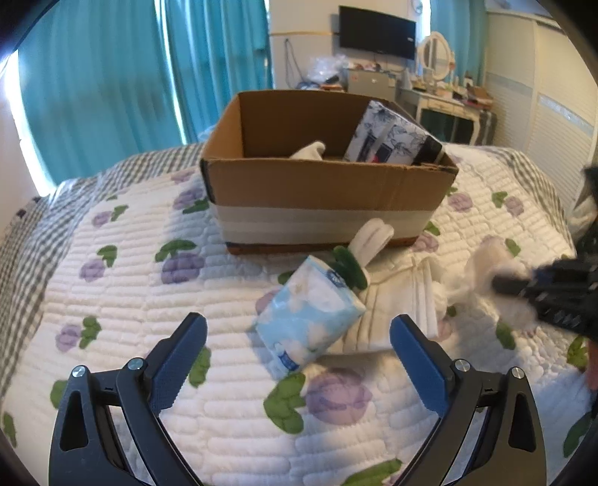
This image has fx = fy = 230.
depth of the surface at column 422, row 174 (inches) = 6.2
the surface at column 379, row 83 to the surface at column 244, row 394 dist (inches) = 75.9
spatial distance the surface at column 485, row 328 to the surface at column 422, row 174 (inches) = 6.5
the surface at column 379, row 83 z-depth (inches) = 51.9
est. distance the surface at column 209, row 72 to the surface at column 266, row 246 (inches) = 84.1
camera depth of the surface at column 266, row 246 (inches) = 8.6
